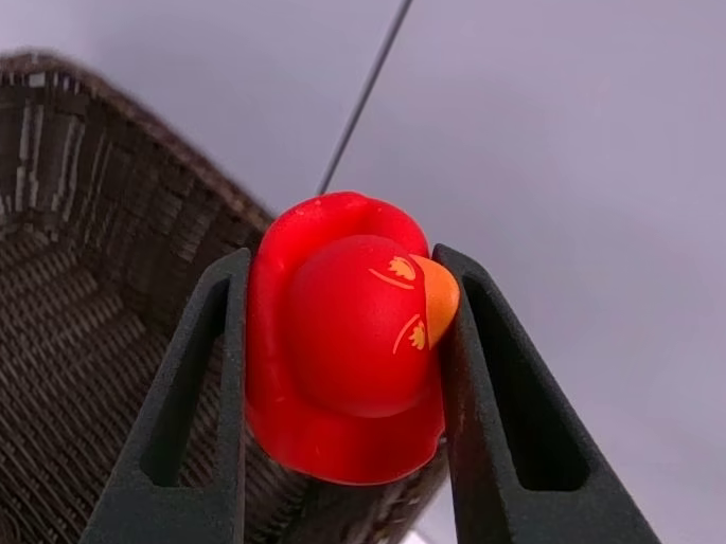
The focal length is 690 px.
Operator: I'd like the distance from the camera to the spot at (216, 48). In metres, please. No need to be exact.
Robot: Close to 0.31 metres.
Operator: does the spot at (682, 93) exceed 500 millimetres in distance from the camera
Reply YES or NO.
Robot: NO
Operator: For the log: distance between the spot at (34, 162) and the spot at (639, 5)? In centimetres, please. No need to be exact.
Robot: About 31 centimetres apart.
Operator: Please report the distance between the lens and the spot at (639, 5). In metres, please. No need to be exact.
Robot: 0.22 metres.
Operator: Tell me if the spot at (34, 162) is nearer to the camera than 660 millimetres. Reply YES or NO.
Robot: YES
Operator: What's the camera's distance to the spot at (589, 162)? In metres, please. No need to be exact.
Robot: 0.25 metres.
